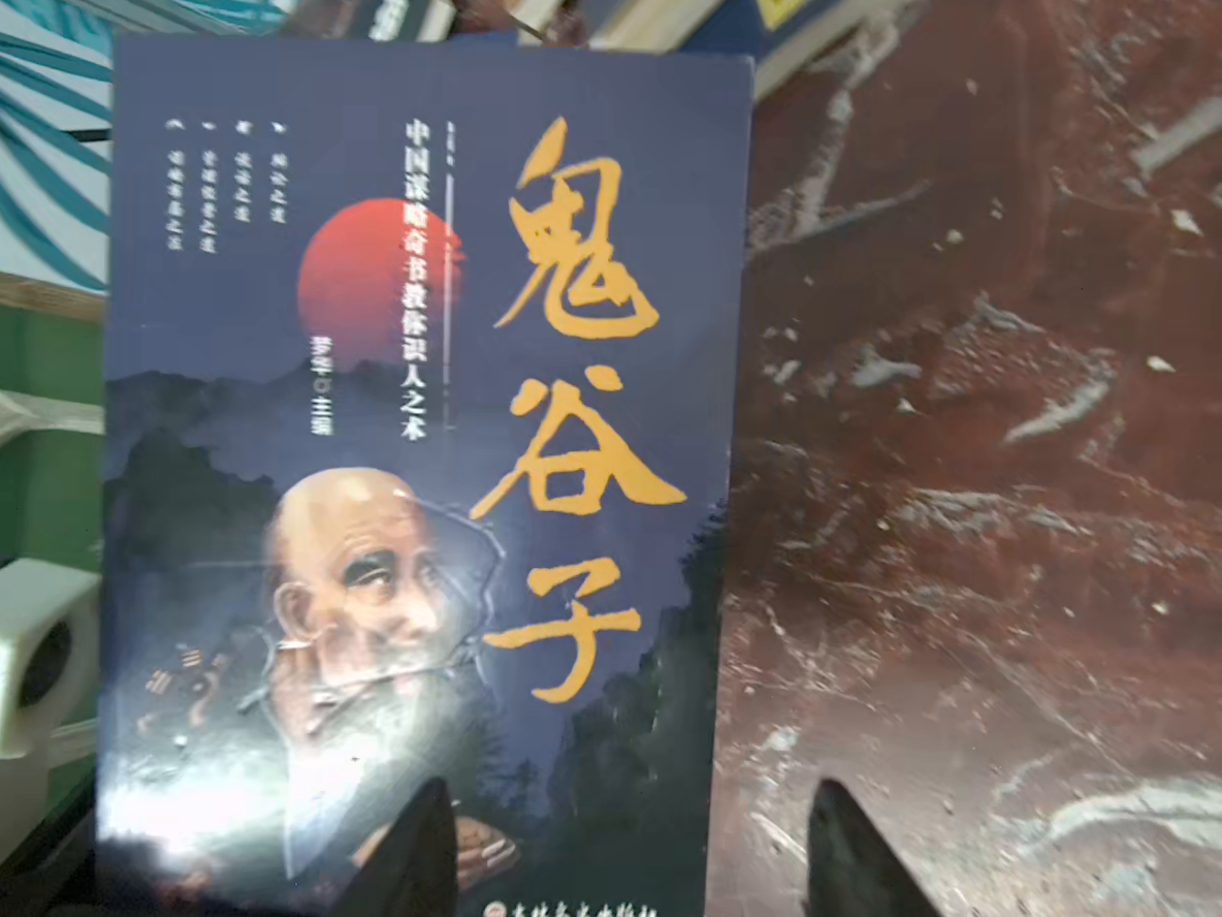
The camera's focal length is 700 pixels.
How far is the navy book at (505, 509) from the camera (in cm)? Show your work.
True size ≈ 14.3 cm
Endpoints: (105, 491), (722, 520)
Size in the image = √((722 - 105)² + (520 - 491)²) = 618 px
Depth = focal length · true size / size in the image = 700 · 14.3 / 618 = 16.2 cm
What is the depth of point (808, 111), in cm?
29.7
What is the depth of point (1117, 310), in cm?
21.8
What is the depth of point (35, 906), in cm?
16.0
